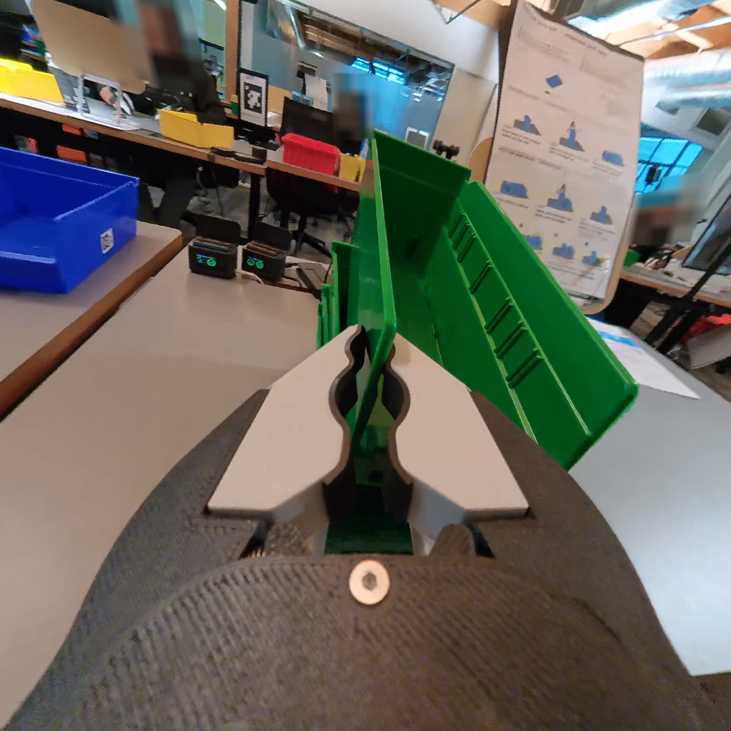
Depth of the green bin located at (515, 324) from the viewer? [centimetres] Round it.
The camera is 20 cm from the green bin located at (515, 324).
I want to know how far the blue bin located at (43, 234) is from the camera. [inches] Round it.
Roughly 22 in from the viewpoint.
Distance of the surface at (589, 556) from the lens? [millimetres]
Roughly 57 mm from the viewpoint.
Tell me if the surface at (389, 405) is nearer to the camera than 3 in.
nope
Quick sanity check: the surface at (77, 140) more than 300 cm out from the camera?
nope
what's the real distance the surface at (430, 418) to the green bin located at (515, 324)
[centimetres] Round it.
It's about 15 cm.
